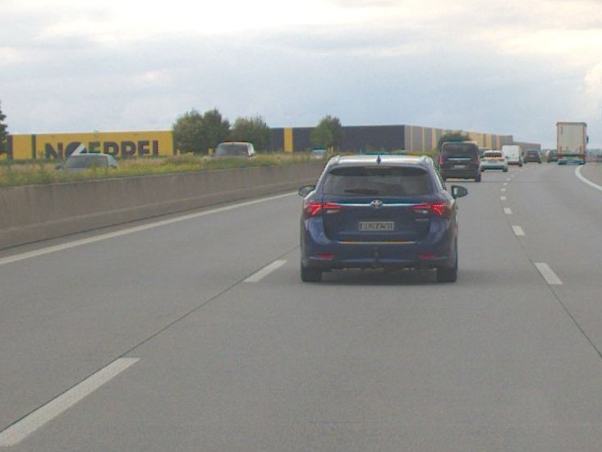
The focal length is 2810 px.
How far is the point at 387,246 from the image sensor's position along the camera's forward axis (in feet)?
96.8

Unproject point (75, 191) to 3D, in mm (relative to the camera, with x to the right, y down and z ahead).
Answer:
(-3817, -594, 47951)

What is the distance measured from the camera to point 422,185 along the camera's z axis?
29485 mm

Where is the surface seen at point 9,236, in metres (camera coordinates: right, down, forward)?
(-4.20, 0.14, 40.89)

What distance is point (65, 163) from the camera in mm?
49244

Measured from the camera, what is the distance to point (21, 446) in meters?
14.5

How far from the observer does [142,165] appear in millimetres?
61006

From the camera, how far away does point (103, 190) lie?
51.3 meters

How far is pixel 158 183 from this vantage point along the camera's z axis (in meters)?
60.0

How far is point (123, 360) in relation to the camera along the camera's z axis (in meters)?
20.2

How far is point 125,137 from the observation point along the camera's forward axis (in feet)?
198
